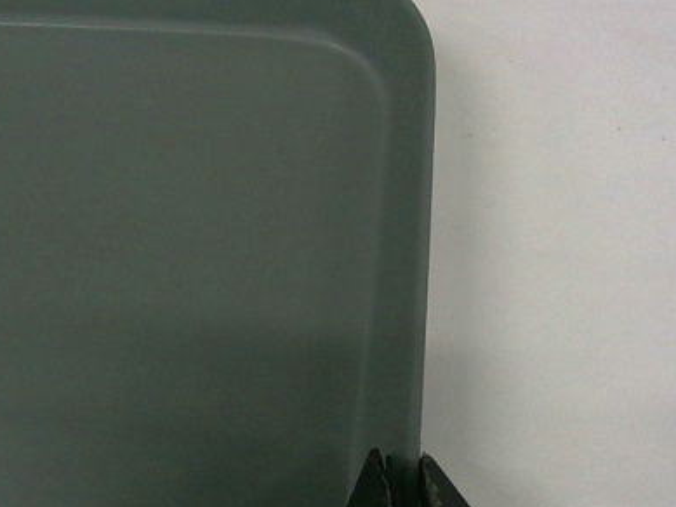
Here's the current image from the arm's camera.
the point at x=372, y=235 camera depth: 0.13 metres.
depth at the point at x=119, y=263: 0.13 metres.
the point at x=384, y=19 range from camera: 0.15 metres.
